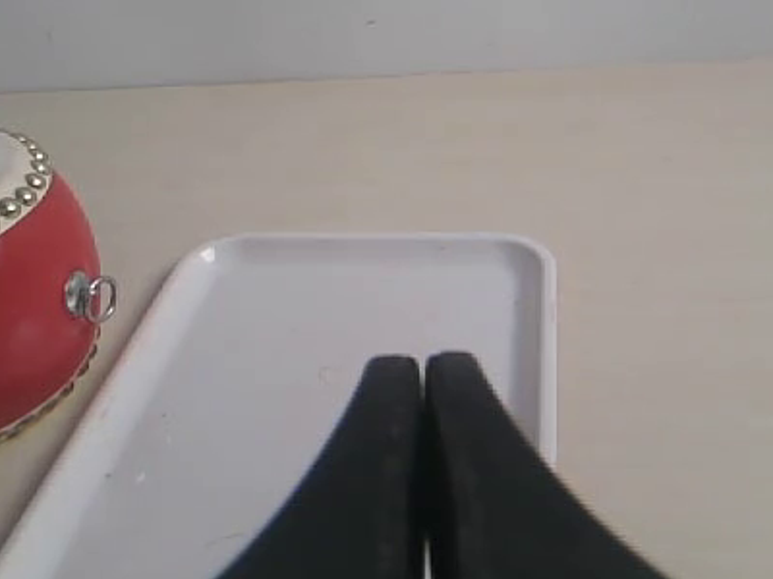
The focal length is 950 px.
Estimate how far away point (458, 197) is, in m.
0.54
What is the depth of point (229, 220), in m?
0.53
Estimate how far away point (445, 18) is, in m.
0.66
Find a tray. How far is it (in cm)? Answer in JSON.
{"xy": [277, 371], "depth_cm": 42.0}
